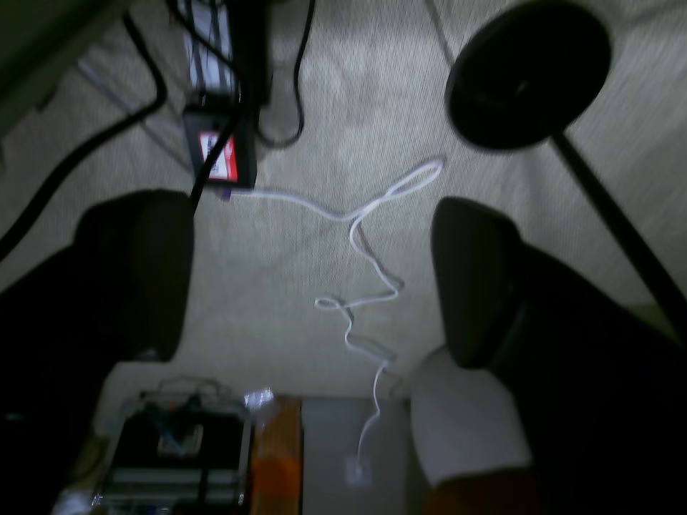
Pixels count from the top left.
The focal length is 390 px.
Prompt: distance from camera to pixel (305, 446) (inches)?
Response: Approx. 53.3 inches.

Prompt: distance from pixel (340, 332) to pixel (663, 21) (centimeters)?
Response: Approx. 84.7 centimeters.

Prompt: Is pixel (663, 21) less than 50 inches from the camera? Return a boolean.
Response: True

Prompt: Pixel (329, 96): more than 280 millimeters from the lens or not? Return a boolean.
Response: True

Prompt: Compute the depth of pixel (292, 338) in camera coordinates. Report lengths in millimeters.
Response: Approx. 1088 millimeters.

